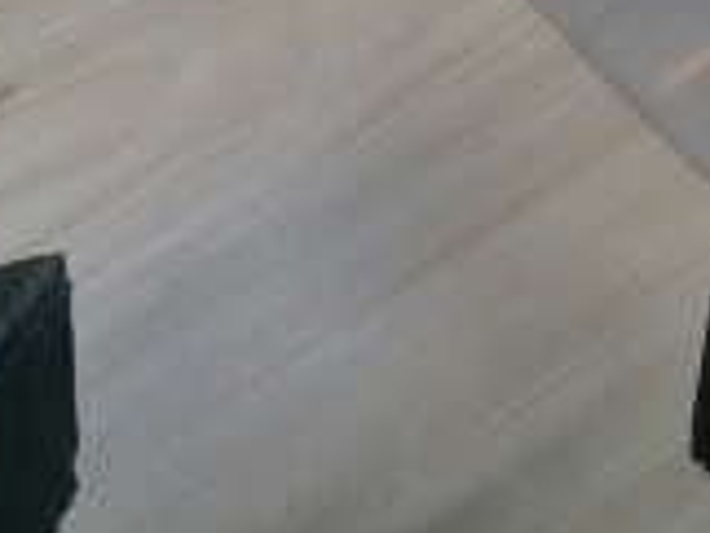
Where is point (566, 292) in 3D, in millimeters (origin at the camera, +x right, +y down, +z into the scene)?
(34, 4, 159)

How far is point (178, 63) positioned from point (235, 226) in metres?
0.036

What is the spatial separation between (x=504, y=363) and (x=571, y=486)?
0.021 m

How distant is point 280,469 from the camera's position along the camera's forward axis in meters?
0.145

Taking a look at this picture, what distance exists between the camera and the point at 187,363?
15.1 cm

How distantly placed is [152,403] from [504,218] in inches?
2.60

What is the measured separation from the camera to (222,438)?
0.481 feet

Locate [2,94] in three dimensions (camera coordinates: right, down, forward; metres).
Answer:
(-0.065, -0.032, 0.172)

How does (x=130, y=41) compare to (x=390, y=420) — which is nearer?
(x=390, y=420)

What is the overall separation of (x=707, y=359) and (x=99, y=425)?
0.293ft

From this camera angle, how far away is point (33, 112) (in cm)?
17.1

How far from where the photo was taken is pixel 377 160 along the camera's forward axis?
0.552 feet

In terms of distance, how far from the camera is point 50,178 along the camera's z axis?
0.165 meters

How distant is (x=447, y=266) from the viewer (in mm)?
160

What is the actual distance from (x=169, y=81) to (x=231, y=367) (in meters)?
0.057

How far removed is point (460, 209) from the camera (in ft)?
0.540

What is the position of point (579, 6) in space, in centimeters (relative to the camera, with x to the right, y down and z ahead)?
(4.3, -5.0, 18.4)

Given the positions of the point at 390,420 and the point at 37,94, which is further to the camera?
the point at 37,94

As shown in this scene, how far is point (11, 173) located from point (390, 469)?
0.272 feet

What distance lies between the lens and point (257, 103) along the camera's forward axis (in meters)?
0.173

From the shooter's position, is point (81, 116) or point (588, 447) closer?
point (588, 447)
